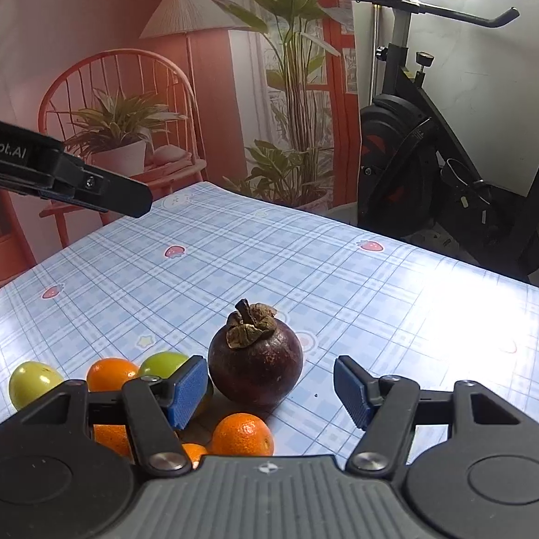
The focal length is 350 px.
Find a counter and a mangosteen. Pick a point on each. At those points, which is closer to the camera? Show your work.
Counter: pixel (432, 295), depth: about 29.2 cm
Mangosteen: pixel (255, 359), depth: about 19.5 cm
Depths: 19.5 < 29.2
Answer: mangosteen
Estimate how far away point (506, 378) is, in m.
0.203
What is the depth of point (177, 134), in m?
0.832
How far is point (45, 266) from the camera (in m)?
0.419
